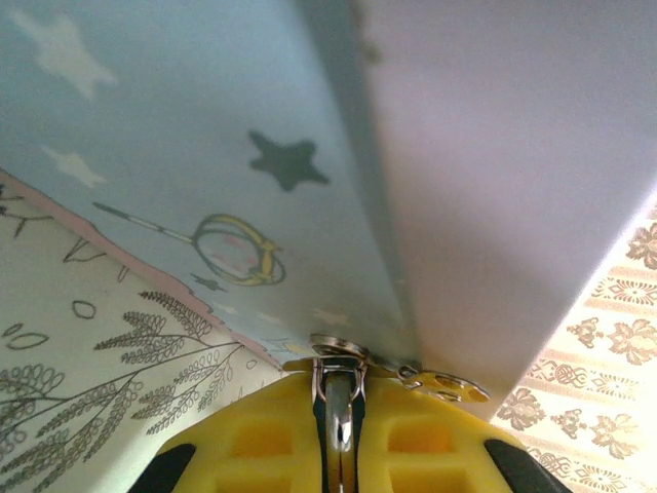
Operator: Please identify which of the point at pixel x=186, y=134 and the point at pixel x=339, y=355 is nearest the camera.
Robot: The point at pixel x=186, y=134.
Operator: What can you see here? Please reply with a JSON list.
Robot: ["yellow gripper", "small shiny metal pieces", "pale blue surface with stars", "plain pale surface", "white surface with dark leafy sprigs", "cream surface with brownish floral bands"]
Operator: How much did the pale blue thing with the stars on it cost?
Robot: The photo doesn't show its price, so I can't tell.
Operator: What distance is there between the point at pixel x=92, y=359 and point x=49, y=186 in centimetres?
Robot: 3.6cm.
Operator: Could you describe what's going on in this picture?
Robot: A yellow gripper at the bottom of the view is up close to some small shiny metal pieces, beside a large pale blue surface decorated with stars and a plain pale surface. Patterned surfaces show on both sides, one with dark leafy sprigs and the other with brownish floral bands.
